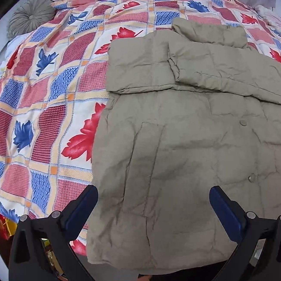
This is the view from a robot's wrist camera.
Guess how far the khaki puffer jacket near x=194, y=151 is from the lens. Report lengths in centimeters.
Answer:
Somewhere near 19.1 centimeters.
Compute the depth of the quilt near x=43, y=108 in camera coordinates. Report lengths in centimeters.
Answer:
The quilt near x=43, y=108 sits about 29.5 centimeters away.
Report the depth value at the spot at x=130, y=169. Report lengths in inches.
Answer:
I'd estimate 7.9 inches.
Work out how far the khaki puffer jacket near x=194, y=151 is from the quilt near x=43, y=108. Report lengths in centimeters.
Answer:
Approximately 38.8 centimeters.
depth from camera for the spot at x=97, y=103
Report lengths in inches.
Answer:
Close to 10.6 inches.
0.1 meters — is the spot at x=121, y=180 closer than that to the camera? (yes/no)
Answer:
No
